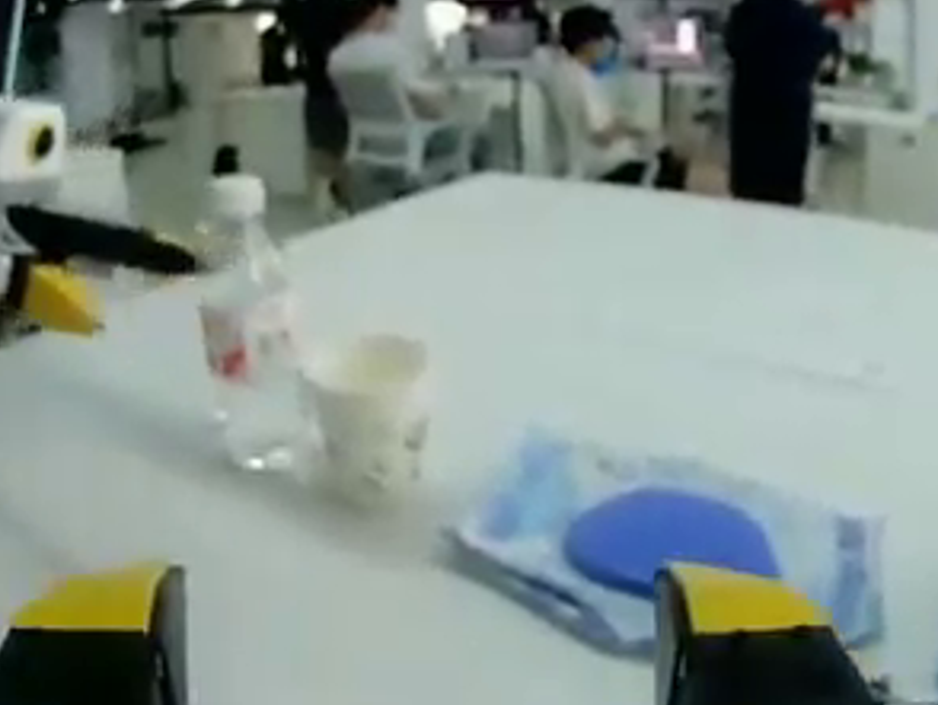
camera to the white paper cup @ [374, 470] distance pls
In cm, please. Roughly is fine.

36

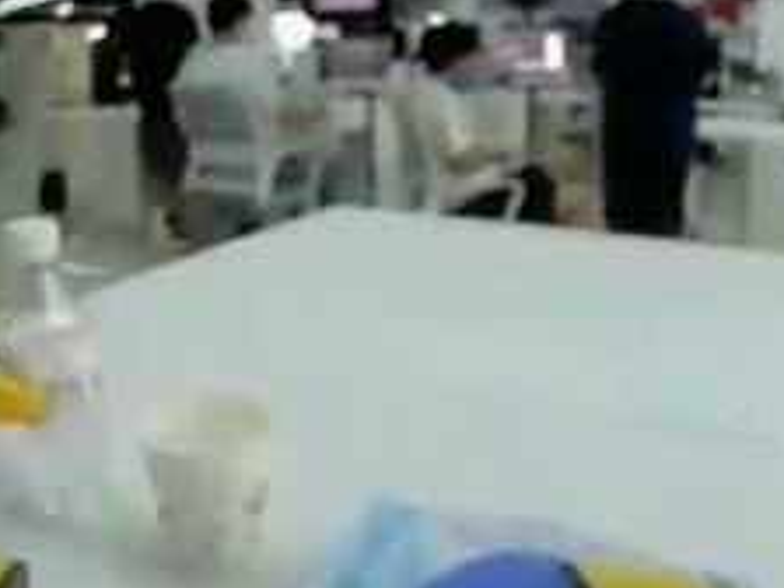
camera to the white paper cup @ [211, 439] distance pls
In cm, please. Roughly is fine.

38

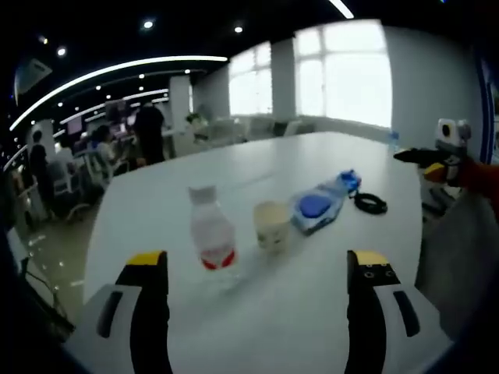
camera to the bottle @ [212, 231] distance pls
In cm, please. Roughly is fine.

17

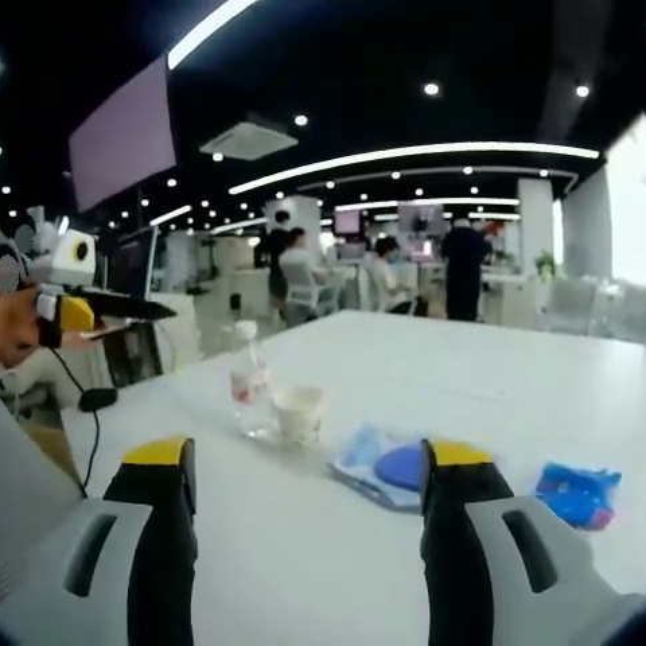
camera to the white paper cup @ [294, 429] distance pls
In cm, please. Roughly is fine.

36

